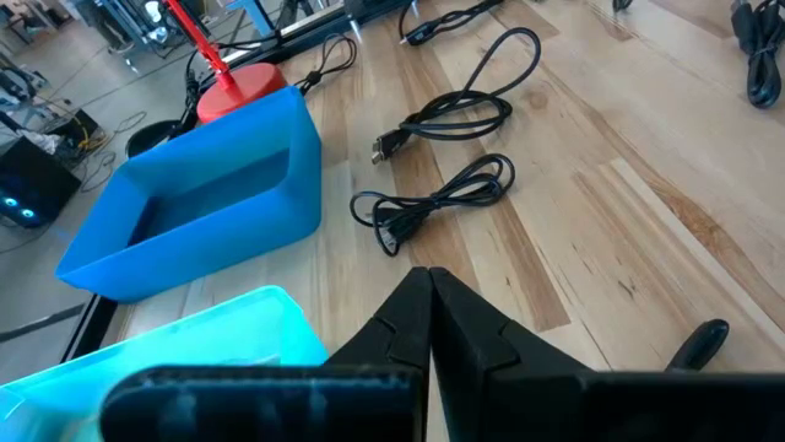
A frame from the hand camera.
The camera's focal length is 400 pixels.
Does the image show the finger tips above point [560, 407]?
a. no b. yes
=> b.
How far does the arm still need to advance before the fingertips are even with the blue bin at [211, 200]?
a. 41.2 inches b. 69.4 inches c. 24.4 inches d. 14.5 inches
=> d.
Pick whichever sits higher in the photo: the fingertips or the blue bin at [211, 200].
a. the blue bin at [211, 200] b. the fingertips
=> a.
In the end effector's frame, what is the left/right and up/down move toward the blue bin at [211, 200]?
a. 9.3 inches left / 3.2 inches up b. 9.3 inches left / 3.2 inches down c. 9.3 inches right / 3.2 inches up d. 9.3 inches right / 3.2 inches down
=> b.
